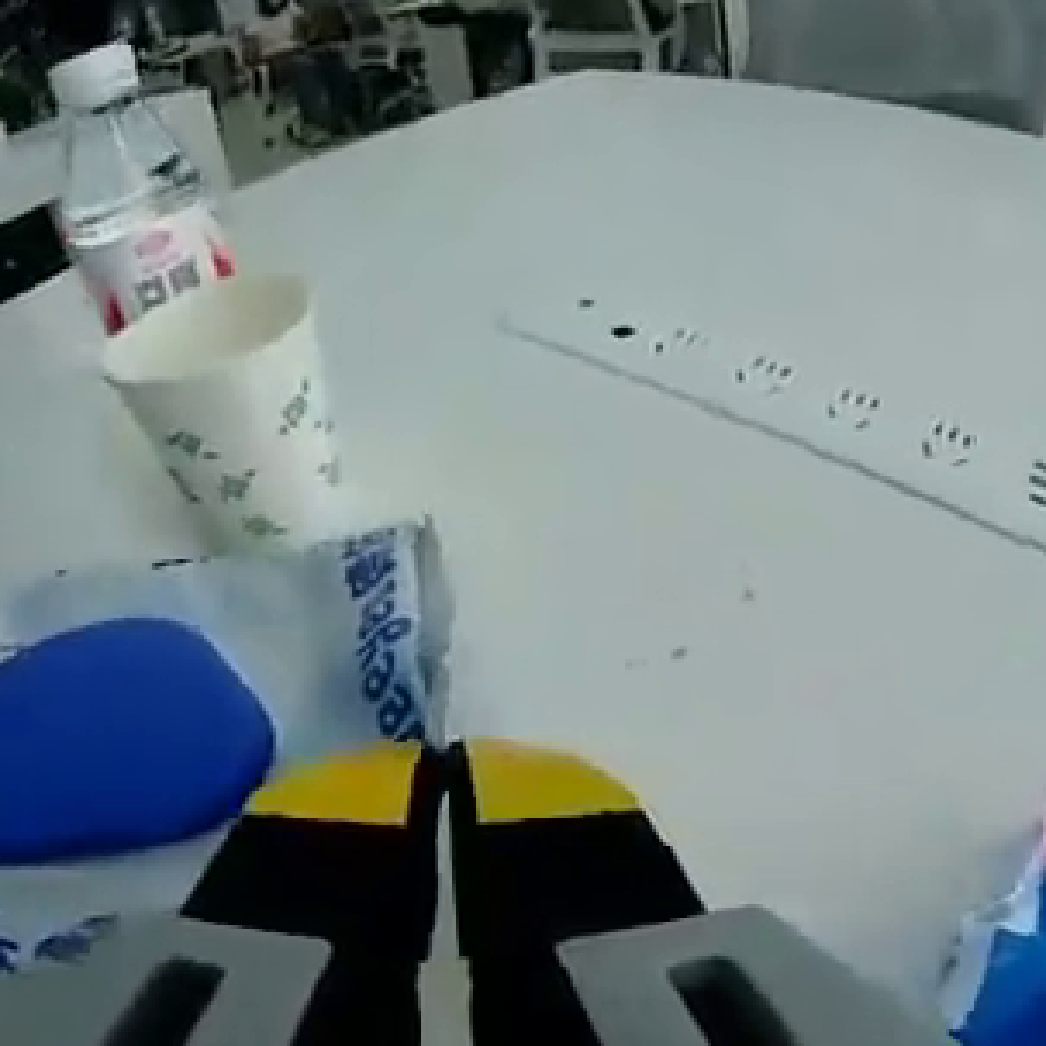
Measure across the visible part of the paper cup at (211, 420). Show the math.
True size ≈ 5.9 cm
Opposite edges: (148, 432), (324, 399)
Size in pixels = √((324 − 148)² + (432 − 399)²) = 179 px
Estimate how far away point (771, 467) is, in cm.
24.7
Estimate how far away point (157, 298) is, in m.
0.256
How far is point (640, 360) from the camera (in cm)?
31.8
